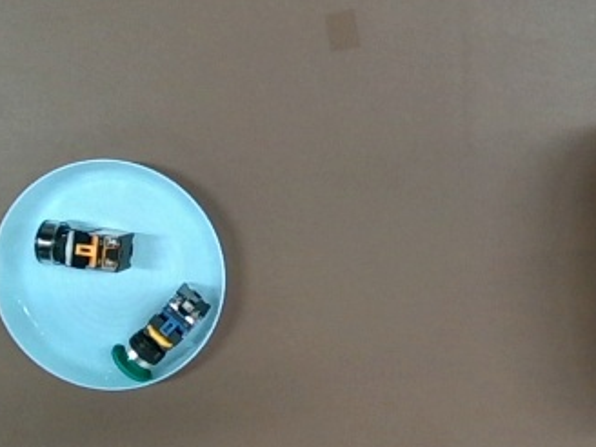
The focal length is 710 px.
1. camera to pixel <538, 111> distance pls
Its depth is about 21.4 inches.
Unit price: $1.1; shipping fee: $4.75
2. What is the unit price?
$1.1
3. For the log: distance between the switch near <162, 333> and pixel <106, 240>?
Just about 3.3 inches.
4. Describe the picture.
Two push-button switch-like parts, one with a black end and one with a green end, lie on a light blue round plate on a plain brown surface.
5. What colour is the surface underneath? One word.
Brown
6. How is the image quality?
Slightly soft and grainy
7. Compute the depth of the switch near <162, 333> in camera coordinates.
Roughly 21.5 inches from the viewpoint.
